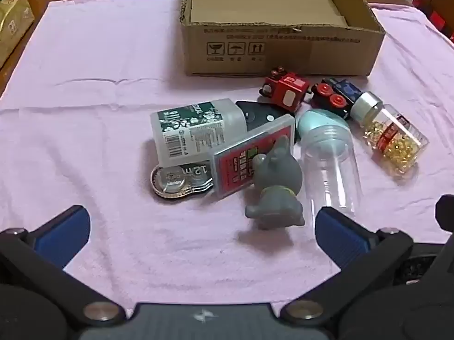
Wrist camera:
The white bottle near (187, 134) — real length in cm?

8.2

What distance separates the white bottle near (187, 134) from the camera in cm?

30.0

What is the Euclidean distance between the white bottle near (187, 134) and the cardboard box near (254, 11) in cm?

29.7

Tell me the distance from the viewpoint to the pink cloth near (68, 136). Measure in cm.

36.4

